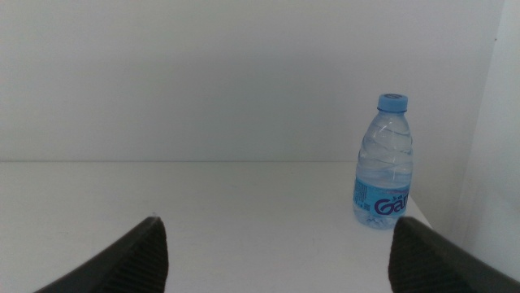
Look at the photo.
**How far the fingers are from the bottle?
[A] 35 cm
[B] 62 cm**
[A] 35 cm

